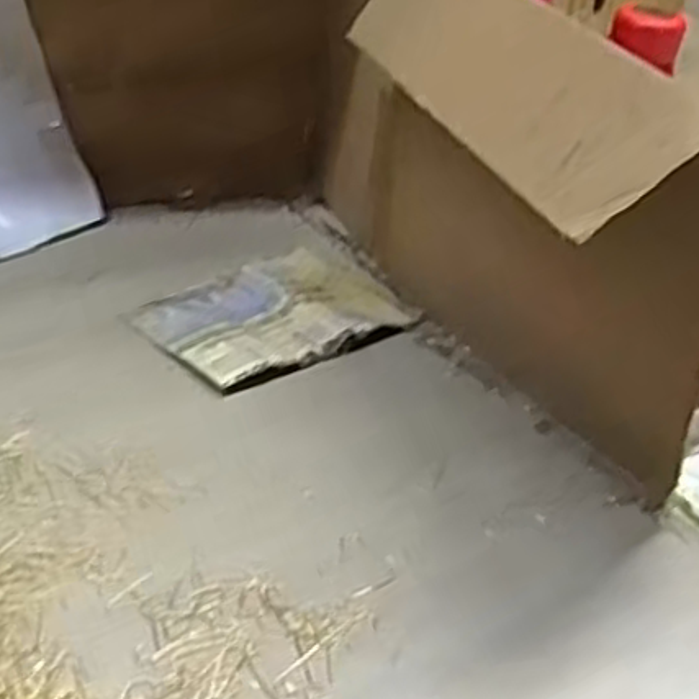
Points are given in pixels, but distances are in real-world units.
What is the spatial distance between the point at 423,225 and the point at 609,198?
28.0 cm

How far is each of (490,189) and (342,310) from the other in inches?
8.91

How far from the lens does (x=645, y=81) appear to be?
0.540 metres

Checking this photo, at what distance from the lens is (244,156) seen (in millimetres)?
1005

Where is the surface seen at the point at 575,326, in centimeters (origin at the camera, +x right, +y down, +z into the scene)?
(13.6, -1.3, 63.9)

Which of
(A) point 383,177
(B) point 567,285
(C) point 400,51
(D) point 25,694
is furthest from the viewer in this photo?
(A) point 383,177

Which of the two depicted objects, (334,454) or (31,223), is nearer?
(334,454)

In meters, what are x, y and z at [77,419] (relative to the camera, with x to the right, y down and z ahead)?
(-0.179, 0.047, 0.688)

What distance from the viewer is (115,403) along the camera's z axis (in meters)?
0.704

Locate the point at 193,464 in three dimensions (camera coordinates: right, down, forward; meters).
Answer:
(-0.098, 0.073, 0.657)

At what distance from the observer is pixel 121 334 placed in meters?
0.785

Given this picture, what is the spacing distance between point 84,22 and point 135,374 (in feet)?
1.166

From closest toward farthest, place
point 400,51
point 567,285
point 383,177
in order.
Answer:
point 567,285 → point 400,51 → point 383,177

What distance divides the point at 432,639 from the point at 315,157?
57.0 centimetres

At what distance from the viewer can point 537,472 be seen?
694mm

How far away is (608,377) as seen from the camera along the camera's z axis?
635mm

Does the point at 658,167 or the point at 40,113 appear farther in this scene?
the point at 40,113

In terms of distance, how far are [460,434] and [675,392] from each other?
0.175 meters

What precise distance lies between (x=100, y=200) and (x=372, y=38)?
309mm

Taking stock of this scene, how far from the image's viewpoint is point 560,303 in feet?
2.099

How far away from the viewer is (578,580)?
1.951ft

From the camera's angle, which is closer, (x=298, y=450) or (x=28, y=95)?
(x=298, y=450)

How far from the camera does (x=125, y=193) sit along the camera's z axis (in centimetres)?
101.3
